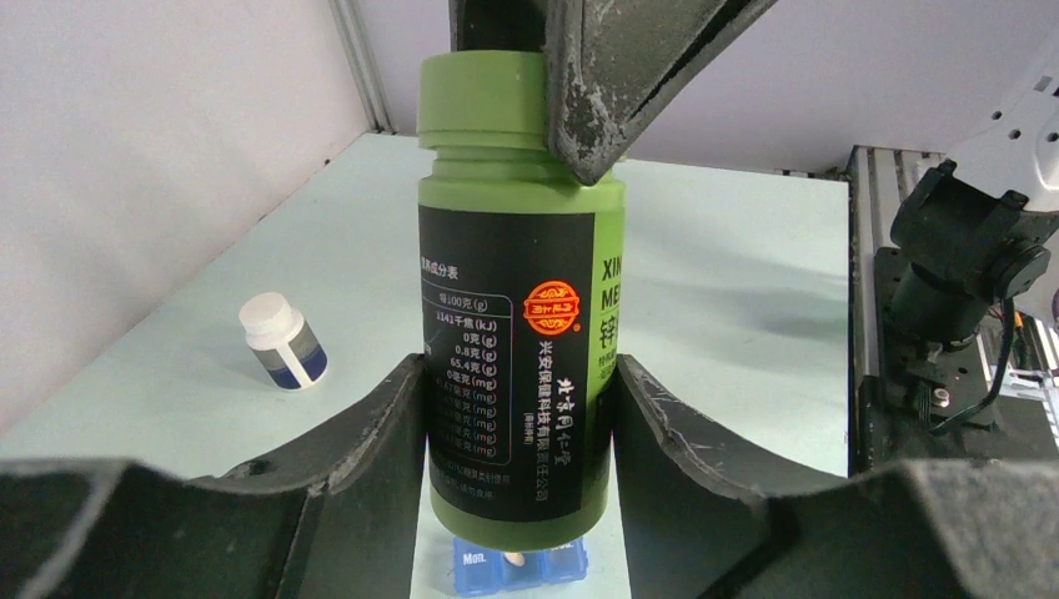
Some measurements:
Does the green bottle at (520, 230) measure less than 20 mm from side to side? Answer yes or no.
no
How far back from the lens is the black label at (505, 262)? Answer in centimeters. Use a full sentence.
The distance from the camera to the black label at (505, 262) is 11.2 cm.
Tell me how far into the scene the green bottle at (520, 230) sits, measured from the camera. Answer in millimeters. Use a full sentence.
The green bottle at (520, 230) lies at roughly 110 mm from the camera.
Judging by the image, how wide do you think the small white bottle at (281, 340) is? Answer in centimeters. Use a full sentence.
The small white bottle at (281, 340) is approximately 5.0 cm in width.
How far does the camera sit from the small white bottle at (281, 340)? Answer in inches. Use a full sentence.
Looking through the camera, the small white bottle at (281, 340) is about 17.8 in away.
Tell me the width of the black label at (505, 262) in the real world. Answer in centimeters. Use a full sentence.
The real width of the black label at (505, 262) is roughly 3.8 cm.
